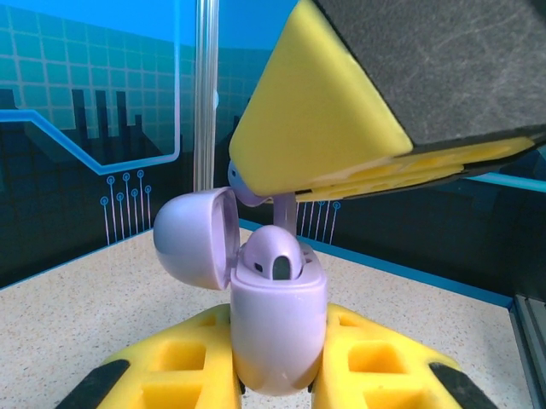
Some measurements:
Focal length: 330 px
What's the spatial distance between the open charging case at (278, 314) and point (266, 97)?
43mm

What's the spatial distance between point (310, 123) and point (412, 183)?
49mm

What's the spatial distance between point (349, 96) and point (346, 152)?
10mm

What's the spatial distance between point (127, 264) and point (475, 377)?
564mm

